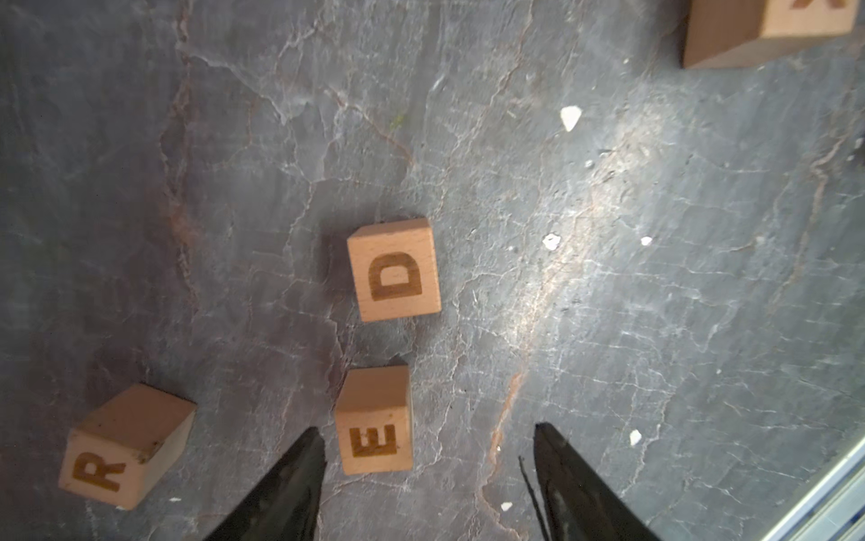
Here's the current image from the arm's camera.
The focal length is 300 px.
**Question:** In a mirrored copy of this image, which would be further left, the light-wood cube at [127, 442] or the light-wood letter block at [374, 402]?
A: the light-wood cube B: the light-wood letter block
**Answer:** B: the light-wood letter block

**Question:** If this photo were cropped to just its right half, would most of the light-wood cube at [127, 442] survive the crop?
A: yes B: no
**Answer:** B: no

